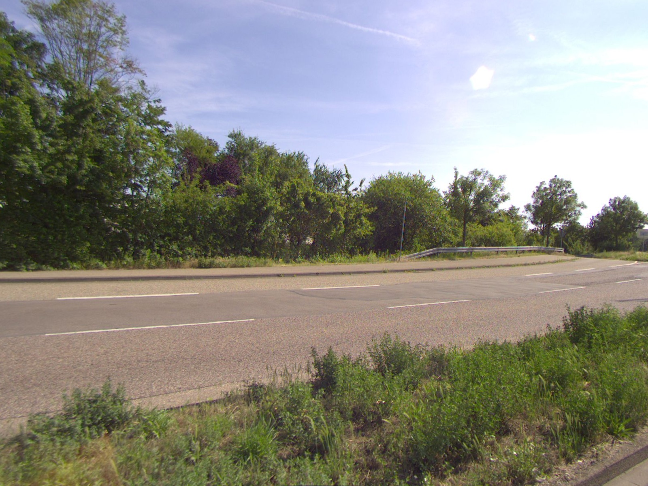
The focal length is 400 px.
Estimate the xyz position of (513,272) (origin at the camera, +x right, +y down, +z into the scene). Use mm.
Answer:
(8376, 1273, 17684)

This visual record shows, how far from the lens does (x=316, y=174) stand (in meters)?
40.8

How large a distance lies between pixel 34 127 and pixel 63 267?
4.52m

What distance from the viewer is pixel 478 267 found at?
67.7ft

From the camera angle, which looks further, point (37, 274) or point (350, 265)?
point (350, 265)

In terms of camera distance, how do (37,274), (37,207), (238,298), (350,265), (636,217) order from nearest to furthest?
(238,298)
(37,274)
(37,207)
(350,265)
(636,217)

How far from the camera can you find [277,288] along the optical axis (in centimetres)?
1088

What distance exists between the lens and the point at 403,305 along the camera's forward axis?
8.65 metres

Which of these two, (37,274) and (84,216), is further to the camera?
(84,216)

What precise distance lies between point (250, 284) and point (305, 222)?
11.8 m

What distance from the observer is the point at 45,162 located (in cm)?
1349

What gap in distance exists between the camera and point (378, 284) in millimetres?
12274

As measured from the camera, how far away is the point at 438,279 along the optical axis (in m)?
14.3

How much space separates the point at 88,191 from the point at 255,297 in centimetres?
1013

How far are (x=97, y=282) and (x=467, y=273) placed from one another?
1368cm

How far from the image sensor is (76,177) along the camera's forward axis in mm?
13820

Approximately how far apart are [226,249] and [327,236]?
9.07m

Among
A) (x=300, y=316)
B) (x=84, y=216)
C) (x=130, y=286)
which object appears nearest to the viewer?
(x=300, y=316)

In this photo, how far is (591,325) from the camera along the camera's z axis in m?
4.76

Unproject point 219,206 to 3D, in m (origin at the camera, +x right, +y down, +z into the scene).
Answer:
(-4.66, -1.55, 17.69)

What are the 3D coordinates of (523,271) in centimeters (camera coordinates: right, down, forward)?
(952, 129, 1910)

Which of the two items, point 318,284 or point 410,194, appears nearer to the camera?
point 318,284

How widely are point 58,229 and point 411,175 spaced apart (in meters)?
25.4
